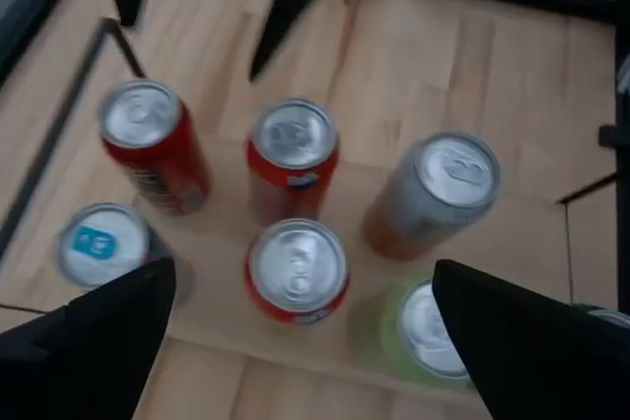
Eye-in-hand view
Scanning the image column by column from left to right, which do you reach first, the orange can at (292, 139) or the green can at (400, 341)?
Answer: The orange can.
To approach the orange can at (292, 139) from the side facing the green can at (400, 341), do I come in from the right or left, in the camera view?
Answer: Right.
